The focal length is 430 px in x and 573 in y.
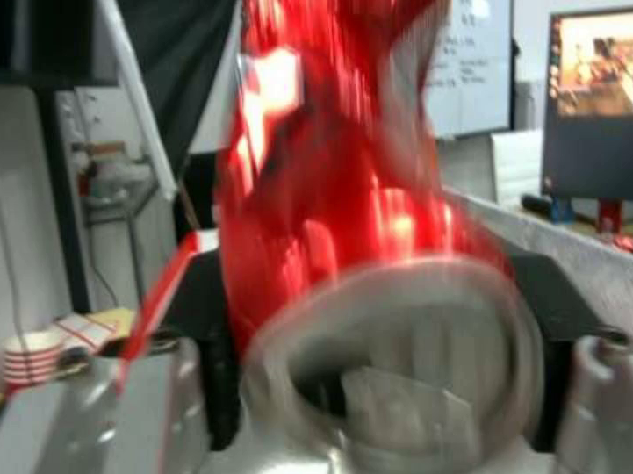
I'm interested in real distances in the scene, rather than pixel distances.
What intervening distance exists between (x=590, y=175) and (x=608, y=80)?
0.181 metres

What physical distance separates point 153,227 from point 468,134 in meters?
1.846

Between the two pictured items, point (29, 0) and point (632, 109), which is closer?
point (29, 0)

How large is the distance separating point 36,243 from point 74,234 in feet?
0.502

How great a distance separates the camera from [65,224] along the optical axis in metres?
1.201

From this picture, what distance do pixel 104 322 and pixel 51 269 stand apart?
0.560ft

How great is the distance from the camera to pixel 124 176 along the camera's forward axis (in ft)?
6.153

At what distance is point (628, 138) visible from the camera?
1028 mm

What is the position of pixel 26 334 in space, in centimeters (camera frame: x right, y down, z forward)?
(-66.6, 16.9, 99.7)

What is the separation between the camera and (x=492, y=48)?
2.487 m

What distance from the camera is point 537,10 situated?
2.486m

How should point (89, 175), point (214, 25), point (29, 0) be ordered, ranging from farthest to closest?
point (89, 175) → point (214, 25) → point (29, 0)

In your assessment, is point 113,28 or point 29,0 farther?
point 113,28

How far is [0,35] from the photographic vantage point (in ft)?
2.380

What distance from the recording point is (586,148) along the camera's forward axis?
1062mm

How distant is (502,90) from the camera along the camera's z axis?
255.8 cm

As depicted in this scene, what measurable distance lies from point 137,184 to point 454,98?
1.785m

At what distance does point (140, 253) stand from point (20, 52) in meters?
1.030

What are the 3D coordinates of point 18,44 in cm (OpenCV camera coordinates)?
(-53.7, -26.2, 78.0)

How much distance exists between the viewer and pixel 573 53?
3.476 feet

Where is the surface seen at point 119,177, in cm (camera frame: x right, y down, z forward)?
(-80.6, -18.3, 177.2)

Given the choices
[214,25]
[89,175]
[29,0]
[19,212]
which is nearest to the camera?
[29,0]
